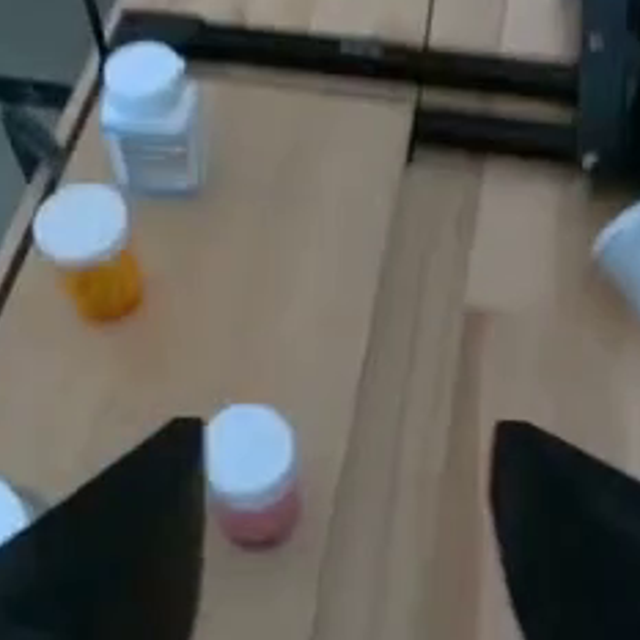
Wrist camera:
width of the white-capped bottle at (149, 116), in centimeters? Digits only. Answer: 5.0
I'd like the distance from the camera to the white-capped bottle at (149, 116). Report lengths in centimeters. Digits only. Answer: 46.2
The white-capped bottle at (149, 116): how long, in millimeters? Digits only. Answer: 84
